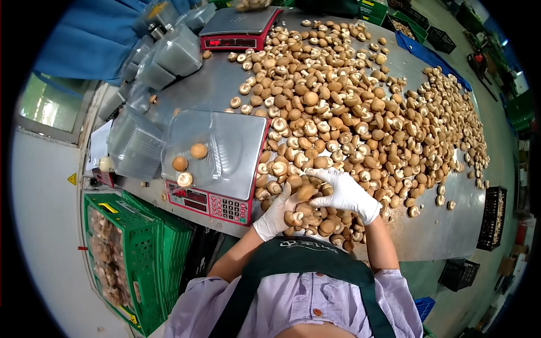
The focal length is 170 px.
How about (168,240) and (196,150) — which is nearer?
(196,150)

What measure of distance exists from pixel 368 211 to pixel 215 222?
44.2 centimetres

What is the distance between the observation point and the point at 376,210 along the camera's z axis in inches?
11.74

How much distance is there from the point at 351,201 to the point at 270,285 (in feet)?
0.686

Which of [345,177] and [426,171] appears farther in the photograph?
[426,171]

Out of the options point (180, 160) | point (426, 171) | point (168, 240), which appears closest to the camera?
point (180, 160)

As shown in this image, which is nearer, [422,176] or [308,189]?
[308,189]

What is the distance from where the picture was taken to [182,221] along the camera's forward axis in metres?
0.709

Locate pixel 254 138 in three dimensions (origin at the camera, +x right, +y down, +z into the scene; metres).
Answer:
(-0.057, -0.087, 0.428)

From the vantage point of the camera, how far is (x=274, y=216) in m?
0.379

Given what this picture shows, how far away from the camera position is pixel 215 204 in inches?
18.43

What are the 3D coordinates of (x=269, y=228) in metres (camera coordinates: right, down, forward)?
(-0.017, 0.126, 0.379)

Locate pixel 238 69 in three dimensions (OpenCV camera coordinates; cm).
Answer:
(-14.6, -39.6, 57.0)

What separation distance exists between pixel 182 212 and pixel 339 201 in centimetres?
51.1

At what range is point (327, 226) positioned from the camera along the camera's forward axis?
0.445 metres

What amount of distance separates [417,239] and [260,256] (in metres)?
0.551

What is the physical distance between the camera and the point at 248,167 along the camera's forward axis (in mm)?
421

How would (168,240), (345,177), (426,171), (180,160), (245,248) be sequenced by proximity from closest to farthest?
(345,177) → (245,248) → (180,160) → (426,171) → (168,240)

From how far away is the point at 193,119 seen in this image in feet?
1.487

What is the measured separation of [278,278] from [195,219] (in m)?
0.407

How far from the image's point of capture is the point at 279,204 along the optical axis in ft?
1.223

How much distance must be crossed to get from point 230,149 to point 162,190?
1.156ft

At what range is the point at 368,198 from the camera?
1.024 ft
